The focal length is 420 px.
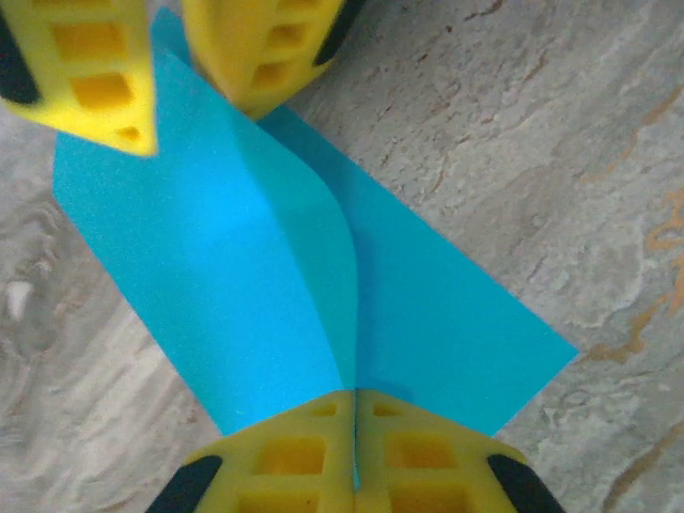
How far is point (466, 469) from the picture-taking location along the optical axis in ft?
0.197

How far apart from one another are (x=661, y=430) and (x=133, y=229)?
174mm

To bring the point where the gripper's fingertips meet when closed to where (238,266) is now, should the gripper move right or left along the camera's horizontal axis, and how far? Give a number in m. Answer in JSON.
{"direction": "left", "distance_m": 0.037}

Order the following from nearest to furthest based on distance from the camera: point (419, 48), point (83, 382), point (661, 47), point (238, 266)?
point (661, 47) → point (419, 48) → point (238, 266) → point (83, 382)

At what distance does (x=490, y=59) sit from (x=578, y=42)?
0.065 feet

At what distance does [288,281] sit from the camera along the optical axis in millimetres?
128

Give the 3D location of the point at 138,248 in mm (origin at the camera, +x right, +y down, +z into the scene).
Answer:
(-81, -3, 162)

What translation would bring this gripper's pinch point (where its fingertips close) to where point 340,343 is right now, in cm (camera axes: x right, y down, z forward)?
(-0.3, -1.0, 2.6)

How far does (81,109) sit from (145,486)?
138mm

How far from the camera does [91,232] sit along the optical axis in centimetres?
17.7

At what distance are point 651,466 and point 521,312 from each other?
3.9 centimetres

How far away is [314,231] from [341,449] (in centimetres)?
7.0

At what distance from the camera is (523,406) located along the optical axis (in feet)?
0.320

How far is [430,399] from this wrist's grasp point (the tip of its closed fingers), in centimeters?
2.4

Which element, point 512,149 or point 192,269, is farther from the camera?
point 192,269

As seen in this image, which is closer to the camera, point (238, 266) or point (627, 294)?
point (627, 294)

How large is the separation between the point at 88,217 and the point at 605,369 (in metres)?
0.193

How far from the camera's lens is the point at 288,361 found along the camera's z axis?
128mm

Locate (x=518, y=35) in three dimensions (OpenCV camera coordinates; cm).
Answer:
(4.2, -5.5, 10.2)

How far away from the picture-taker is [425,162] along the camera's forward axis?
4.40 inches

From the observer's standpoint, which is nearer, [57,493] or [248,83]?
[248,83]

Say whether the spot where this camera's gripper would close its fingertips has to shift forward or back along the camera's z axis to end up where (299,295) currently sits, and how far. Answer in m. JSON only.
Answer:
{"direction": "forward", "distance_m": 0.033}

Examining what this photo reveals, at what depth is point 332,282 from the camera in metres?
0.121

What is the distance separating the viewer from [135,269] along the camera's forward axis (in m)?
0.163

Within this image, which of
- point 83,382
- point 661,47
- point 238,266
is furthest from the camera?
point 83,382

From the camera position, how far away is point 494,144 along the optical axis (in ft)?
0.341

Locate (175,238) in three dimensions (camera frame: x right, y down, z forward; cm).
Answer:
(-6.2, -0.7, 15.1)
